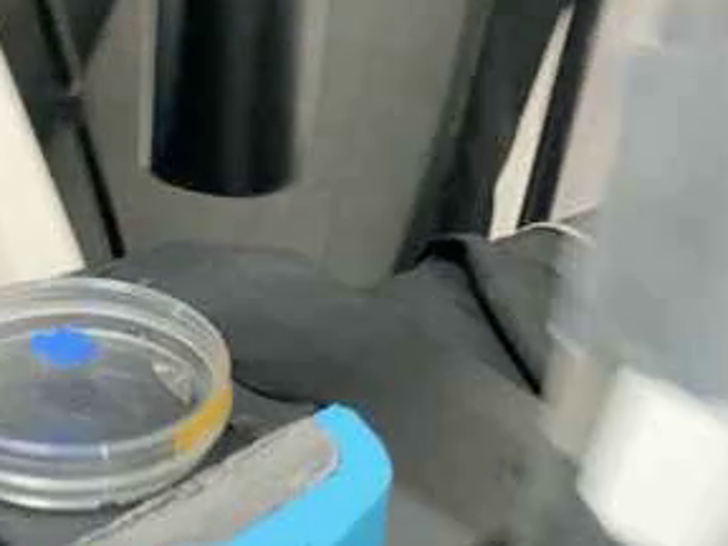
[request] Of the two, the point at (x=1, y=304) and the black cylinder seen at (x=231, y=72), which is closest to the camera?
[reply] The black cylinder seen at (x=231, y=72)
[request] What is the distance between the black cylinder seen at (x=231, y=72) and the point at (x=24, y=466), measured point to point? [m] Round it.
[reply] 0.11 metres
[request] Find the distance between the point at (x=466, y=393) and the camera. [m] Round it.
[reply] 0.36 metres
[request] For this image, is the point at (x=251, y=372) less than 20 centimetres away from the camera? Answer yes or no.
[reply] No
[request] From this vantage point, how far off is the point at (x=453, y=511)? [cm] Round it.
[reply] 31 centimetres
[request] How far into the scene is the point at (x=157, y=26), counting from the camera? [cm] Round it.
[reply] 28 centimetres
